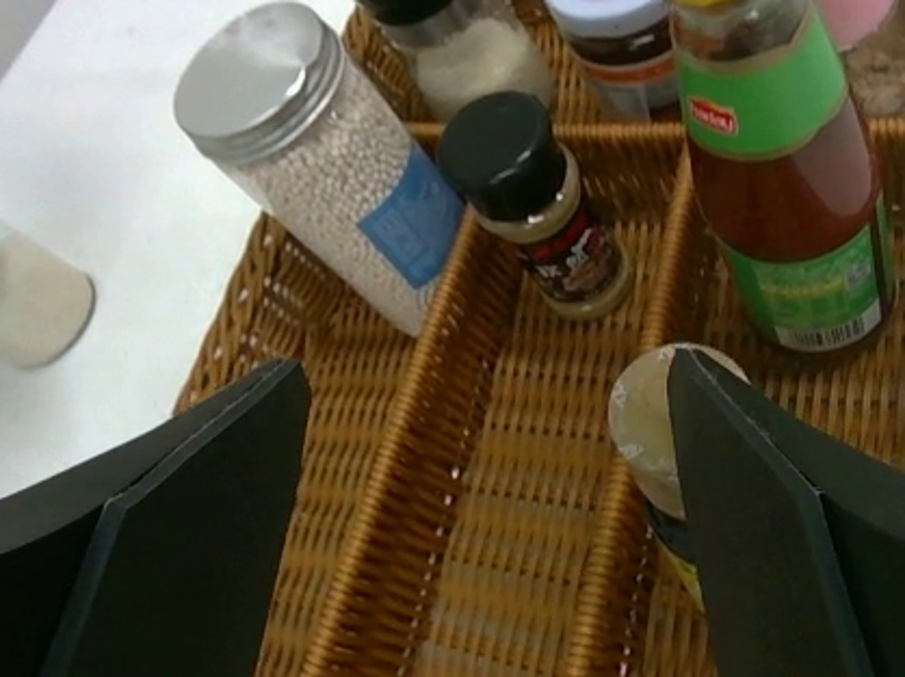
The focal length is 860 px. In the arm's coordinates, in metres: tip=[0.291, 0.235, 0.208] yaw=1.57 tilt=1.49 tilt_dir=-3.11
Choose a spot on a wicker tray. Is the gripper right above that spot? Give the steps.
Wicker tray: pixel (475, 613)
Spot straight below the gripper: (708, 604)
Error right in the image ≈ -0.084 m
Error up in the image ≈ 0.004 m
Image right, in the arm's axes = (cos(yaw), sin(yaw)) = (cos(1.57), sin(1.57)) = (0.001, 1.000)
Image up, in the arm's axes = (-sin(yaw), cos(yaw)) = (-1.000, 0.001)
Move = error right × image right + error up × image up = -0.084 × (0.001, 1.000) + 0.004 × (-1.000, 0.001) = (-0.004, -0.084) m
Goal = tip + move = (0.291, 0.235) + (-0.004, -0.084) = (0.287, 0.151) m
Length of the move = √((-0.004)² + (-0.084)²) = 0.084 m
Lined up (within 0.02 m)? 0.084 ≥ 0.02, so no
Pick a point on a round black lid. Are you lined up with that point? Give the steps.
Round black lid: pixel (503, 158)
Spot straight below the gripper: (708, 604)
Error right in the image ≈ -0.025 m
Error up in the image ≈ 0.114 m
Image right, in the arm's axes = (cos(yaw), sin(yaw)) = (cos(1.57), sin(1.57)) = (0.001, 1.000)
Image up, in the arm's axes = (-sin(yaw), cos(yaw)) = (-1.000, 0.001)
Move = error right × image right + error up × image up = -0.025 × (0.001, 1.000) + 0.114 × (-1.000, 0.001) = (-0.114, -0.025) m
Goal = tip + move = (0.291, 0.235) + (-0.114, -0.025) = (0.177, 0.210) m
Length of the move = √((-0.114)² + (-0.025)²) = 0.117 m
Lined up (within 0.02 m)? 0.117 ≥ 0.02, so no
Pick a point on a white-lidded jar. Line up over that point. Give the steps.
White-lidded jar: pixel (286, 115)
Spot straight below the gripper: (708, 604)
Error right in the image ≈ -0.081 m
Error up in the image ≈ 0.120 m
Image right, in the arm's axes = (cos(yaw), sin(yaw)) = (cos(1.57), sin(1.57)) = (0.001, 1.000)
Image up, in the arm's axes = (-sin(yaw), cos(yaw)) = (-1.000, 0.001)
Move = error right × image right + error up × image up = -0.081 × (0.001, 1.000) + 0.120 × (-1.000, 0.001) = (-0.120, -0.081) m
Goal = tip + move = (0.291, 0.235) + (-0.120, -0.081) = (0.171, 0.154) m
Length of the move = √((-0.120)² + (-0.081)²) = 0.145 m
Already lined up (within 0.02 m)? 0.145 ≥ 0.02, so no
